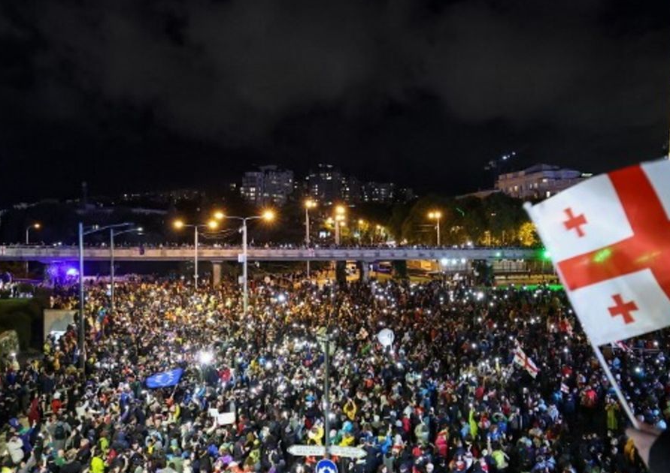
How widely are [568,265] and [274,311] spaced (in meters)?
34.7

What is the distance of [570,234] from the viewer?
2867mm

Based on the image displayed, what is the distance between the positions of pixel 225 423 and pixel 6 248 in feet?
217

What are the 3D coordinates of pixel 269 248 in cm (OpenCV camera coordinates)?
(-751, 142, 7477)

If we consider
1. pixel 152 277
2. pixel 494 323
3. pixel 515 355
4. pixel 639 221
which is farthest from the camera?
pixel 152 277

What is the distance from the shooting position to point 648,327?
2743 mm

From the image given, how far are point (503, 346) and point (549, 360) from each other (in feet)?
10.2

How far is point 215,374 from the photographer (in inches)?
889

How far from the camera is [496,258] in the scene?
73604mm

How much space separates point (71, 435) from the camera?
17.2 m

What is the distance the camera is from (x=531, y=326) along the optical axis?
2924 cm

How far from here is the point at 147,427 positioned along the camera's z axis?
16407 mm

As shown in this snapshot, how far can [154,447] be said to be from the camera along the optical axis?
14.5 meters

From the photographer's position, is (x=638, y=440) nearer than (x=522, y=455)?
Yes

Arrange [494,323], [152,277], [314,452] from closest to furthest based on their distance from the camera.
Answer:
1. [314,452]
2. [494,323]
3. [152,277]

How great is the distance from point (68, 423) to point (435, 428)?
10167mm

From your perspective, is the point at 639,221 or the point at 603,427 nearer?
the point at 639,221

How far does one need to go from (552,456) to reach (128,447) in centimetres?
973

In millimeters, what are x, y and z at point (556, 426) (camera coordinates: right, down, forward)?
(5755, 4948, 15987)

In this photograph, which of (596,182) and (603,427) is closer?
(596,182)

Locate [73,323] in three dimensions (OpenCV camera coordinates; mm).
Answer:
(-13939, 4730, 35102)

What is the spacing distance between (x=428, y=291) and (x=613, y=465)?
3418cm

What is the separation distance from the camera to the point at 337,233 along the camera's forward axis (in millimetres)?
78484
